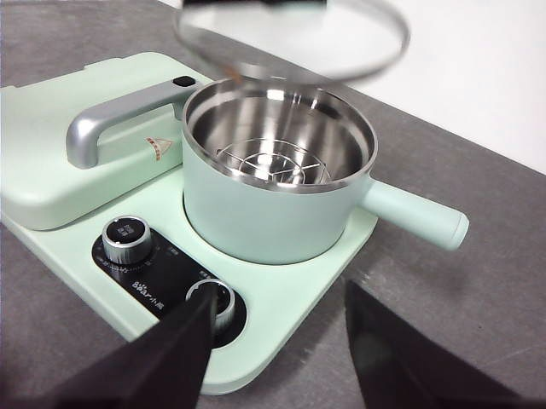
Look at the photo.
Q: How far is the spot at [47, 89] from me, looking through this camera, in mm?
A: Its depth is about 385 mm.
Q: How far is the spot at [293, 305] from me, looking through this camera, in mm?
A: Its depth is about 286 mm.
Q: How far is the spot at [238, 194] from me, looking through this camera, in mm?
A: Its depth is about 263 mm.
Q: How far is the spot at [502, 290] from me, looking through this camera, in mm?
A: Its depth is about 403 mm.
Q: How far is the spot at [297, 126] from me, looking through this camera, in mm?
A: Its depth is about 362 mm.
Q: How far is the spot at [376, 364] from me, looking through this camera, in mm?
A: Its depth is about 93 mm.
